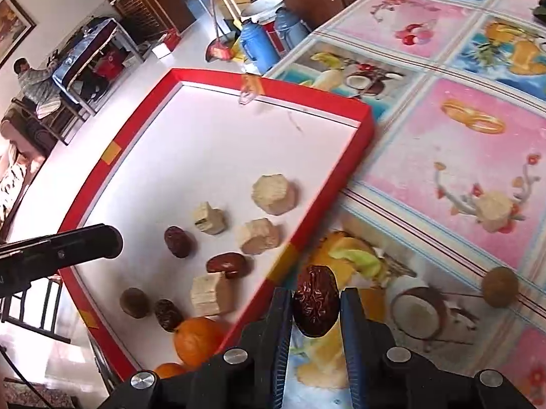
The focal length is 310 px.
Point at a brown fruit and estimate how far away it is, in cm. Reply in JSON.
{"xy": [315, 301], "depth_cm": 11.4}
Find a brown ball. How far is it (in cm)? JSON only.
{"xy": [499, 285], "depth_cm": 13.8}
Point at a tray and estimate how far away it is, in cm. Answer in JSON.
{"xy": [189, 147], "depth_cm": 27.5}
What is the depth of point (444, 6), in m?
0.284
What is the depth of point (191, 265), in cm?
21.6
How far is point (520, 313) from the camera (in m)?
0.139
